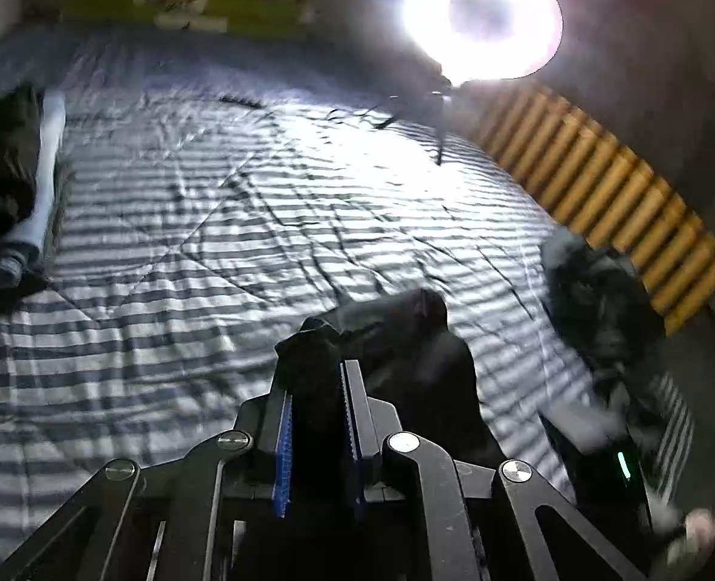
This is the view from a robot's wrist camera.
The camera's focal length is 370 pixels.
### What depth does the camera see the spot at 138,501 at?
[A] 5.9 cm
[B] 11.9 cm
[A] 5.9 cm

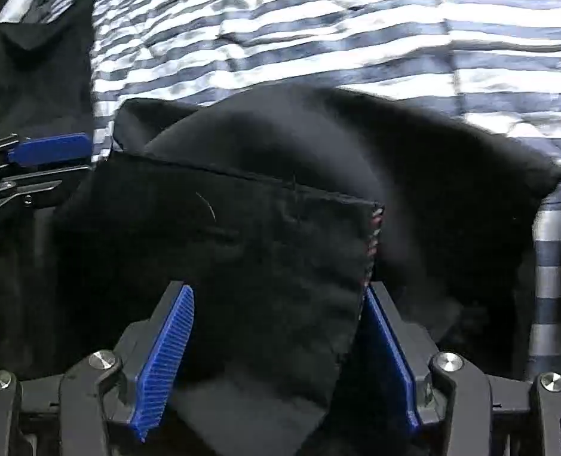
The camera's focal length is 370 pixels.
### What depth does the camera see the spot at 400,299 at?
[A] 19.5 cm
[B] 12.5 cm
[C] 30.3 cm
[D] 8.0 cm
[B] 12.5 cm

